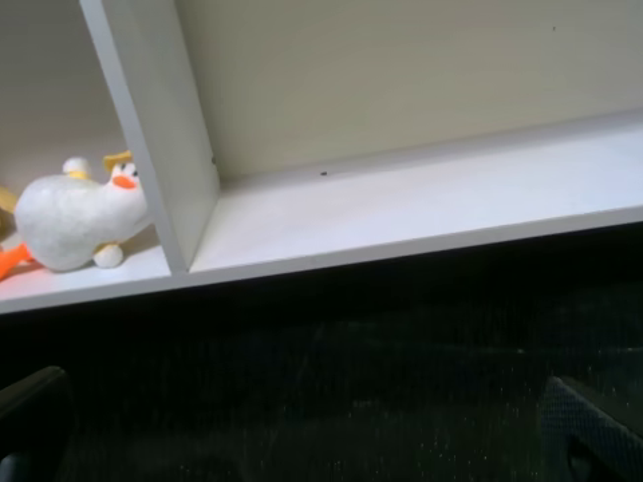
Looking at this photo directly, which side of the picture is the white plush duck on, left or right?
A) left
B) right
A
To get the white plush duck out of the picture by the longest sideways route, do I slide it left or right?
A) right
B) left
A
